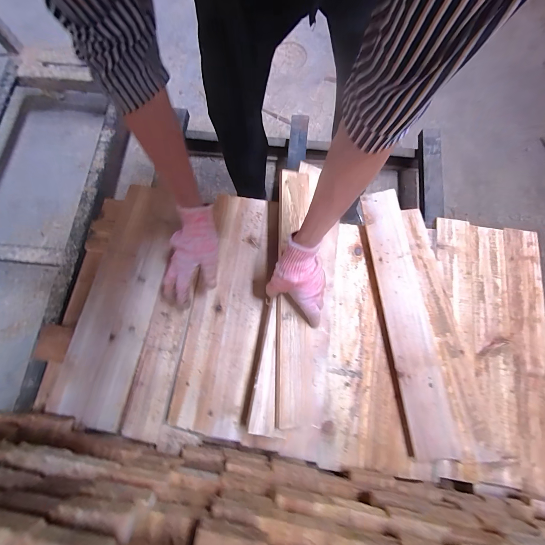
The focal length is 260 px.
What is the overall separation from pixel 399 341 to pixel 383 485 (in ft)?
0.779

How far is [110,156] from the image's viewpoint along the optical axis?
87.2 cm

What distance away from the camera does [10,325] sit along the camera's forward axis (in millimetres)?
908

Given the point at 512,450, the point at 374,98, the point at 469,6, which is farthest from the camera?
the point at 512,450

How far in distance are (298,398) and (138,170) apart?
3.418 feet

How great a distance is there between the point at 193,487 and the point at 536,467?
594 mm

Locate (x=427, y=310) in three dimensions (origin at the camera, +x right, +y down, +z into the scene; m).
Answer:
(0.306, 0.074, 0.508)

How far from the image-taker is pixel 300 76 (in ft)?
3.774

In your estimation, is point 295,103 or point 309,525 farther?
point 295,103

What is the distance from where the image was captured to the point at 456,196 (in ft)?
3.312

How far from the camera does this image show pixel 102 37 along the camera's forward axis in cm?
26.0

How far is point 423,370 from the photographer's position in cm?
47.1

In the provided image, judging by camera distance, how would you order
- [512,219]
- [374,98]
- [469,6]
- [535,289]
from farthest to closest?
[512,219] > [535,289] > [374,98] > [469,6]

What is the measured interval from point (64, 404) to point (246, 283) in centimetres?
42.9

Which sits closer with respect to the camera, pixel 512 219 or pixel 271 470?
pixel 271 470

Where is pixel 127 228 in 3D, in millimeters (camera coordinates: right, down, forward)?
(-330, -99, 584)

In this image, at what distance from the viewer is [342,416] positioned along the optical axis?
1.591 feet

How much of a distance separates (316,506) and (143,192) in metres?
0.665

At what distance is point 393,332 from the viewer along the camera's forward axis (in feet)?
1.637

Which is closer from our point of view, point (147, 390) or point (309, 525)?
point (309, 525)

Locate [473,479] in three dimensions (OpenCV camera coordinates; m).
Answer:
(0.357, 0.367, 0.456)

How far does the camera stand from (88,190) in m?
0.834

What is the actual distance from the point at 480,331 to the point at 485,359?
55 mm
